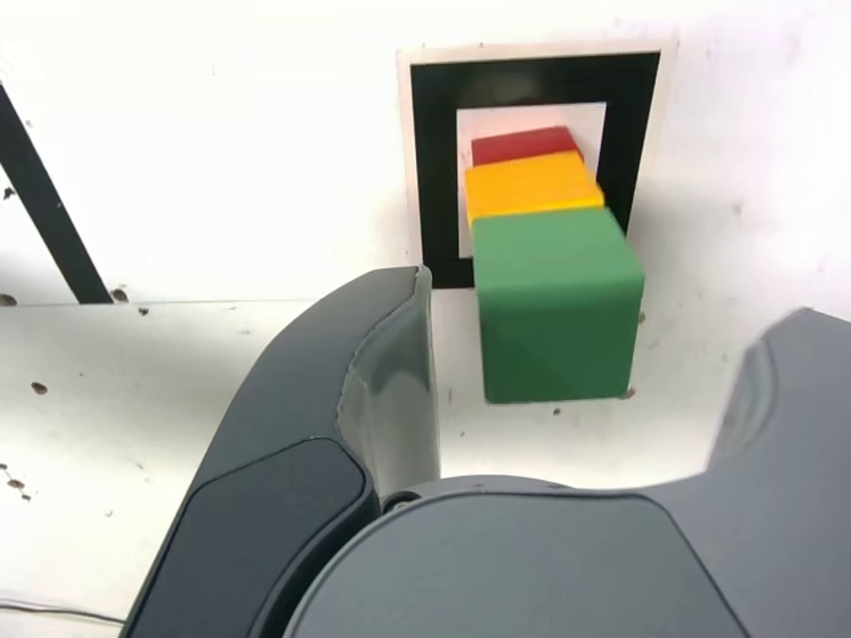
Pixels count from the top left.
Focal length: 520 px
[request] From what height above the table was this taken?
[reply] approximately 8.8 in
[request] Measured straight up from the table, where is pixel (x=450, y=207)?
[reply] approximately 0.0 in
